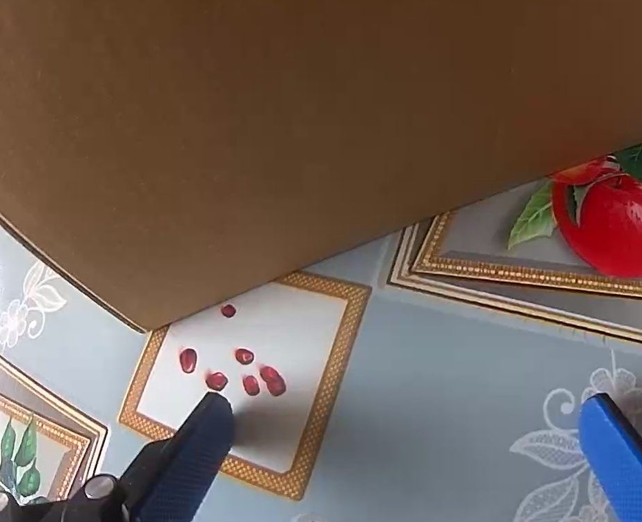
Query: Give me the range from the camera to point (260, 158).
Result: 0.090 m
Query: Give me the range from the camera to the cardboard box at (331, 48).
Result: 0.071 m
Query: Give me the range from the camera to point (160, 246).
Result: 0.103 m
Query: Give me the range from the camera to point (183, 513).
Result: 0.079 m
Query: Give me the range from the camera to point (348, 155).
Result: 0.098 m
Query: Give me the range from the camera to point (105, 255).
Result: 0.098 m
